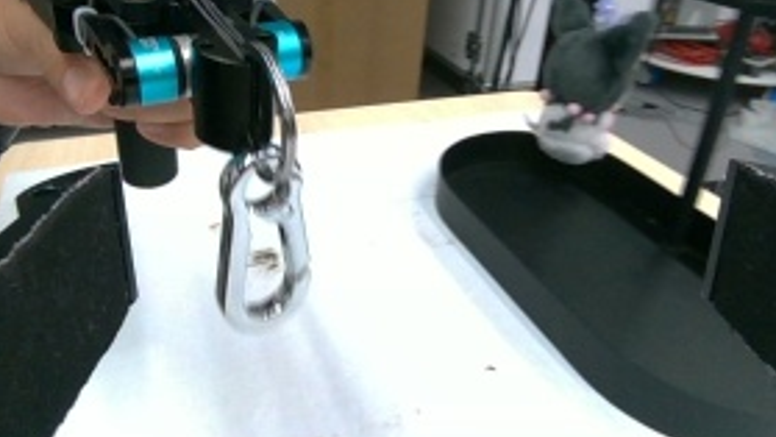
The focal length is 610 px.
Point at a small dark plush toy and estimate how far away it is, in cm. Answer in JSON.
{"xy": [588, 70], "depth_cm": 43.3}
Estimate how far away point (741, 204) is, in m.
0.078
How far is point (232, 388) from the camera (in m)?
0.300
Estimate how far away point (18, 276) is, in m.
0.065
